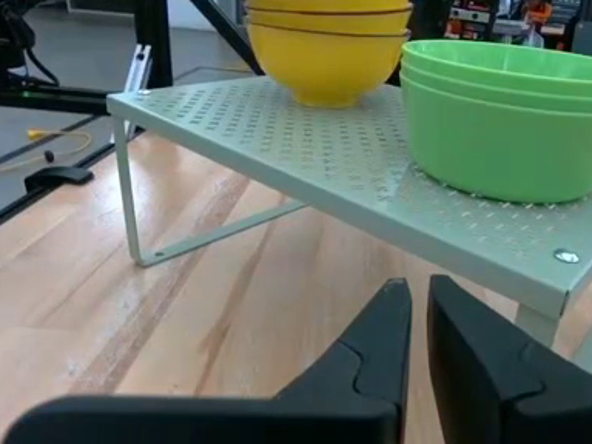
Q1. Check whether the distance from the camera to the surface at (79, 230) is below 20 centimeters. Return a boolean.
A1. false

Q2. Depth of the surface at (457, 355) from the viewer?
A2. roughly 7.7 centimeters

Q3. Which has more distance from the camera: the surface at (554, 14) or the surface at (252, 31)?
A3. the surface at (554, 14)

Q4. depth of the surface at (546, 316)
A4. roughly 16.8 centimeters

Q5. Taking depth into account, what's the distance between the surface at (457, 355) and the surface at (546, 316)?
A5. roughly 11.3 centimeters

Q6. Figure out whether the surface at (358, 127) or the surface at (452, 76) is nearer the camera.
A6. the surface at (452, 76)

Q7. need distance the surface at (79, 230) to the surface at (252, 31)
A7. roughly 24.5 centimeters

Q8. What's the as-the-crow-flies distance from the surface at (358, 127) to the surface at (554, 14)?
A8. roughly 228.2 centimeters

